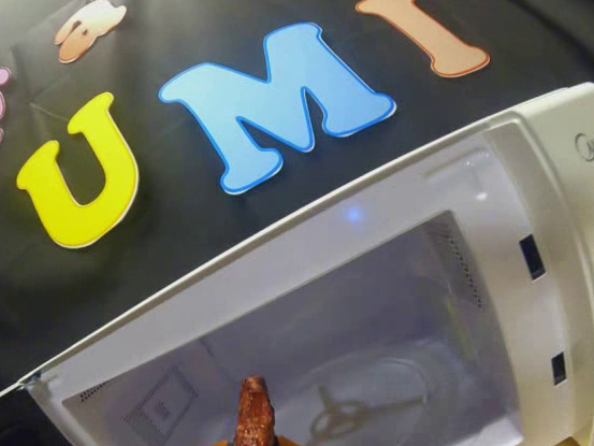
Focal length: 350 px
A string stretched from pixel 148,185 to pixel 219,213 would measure 151mm.
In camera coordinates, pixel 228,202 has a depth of 575mm.
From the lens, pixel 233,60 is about 598mm away.
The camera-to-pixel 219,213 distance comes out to 574mm.
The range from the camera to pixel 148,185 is 594mm.
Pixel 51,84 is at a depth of 661mm.
